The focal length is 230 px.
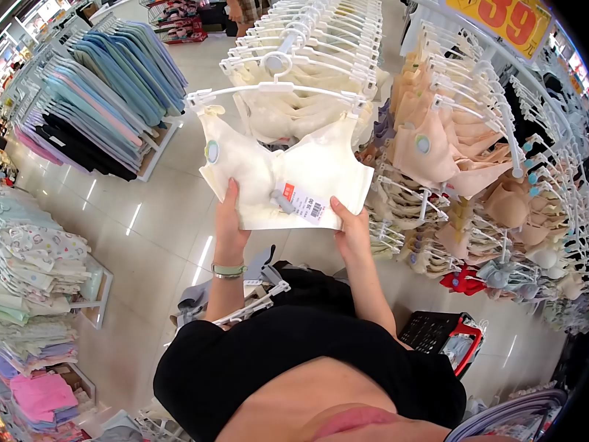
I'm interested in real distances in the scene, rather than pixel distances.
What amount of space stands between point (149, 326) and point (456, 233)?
1951 mm

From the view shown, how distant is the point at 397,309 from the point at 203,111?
157.9 centimetres

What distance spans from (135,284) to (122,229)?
51.2cm

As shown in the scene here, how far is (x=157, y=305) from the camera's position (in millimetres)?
1345

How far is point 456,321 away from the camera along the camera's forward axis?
2.674 feet

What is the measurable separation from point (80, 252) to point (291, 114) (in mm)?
1440

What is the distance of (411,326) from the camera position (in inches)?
46.79

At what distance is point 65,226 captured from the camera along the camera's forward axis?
4.431 feet

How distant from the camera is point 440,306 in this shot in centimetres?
141.4

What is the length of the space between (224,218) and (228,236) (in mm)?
32

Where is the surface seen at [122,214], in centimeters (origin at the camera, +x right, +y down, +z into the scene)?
(-146.9, -5.2, 154.0)

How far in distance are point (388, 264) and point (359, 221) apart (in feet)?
3.751

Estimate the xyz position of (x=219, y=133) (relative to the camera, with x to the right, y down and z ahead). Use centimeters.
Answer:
(-11.1, -13.4, 31.2)

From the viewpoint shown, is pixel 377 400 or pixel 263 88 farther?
pixel 263 88

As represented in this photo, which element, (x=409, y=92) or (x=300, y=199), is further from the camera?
(x=409, y=92)

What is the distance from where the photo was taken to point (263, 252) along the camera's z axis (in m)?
1.367

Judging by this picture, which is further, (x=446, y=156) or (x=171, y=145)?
(x=171, y=145)

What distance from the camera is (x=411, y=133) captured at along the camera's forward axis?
0.422 m

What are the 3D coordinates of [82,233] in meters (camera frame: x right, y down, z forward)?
(-1.963, 0.127, 1.419)

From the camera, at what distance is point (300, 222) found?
1.224 feet

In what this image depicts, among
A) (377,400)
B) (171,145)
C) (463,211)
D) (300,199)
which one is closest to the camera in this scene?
(377,400)

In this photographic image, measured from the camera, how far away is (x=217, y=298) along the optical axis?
0.401m

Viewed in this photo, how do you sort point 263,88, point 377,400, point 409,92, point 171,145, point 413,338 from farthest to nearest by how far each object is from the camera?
1. point 171,145
2. point 413,338
3. point 409,92
4. point 263,88
5. point 377,400
